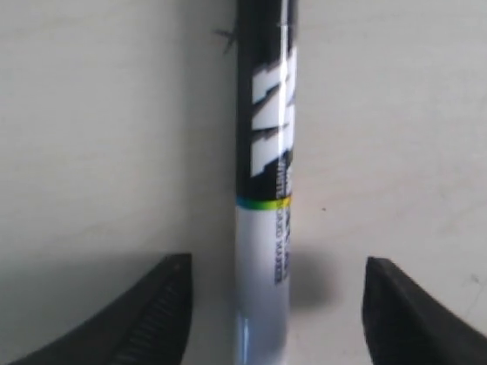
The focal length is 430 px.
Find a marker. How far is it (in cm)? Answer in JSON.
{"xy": [266, 31], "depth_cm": 9.5}
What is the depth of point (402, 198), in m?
0.123
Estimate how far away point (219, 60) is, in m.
0.108
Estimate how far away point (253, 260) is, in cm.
10.3
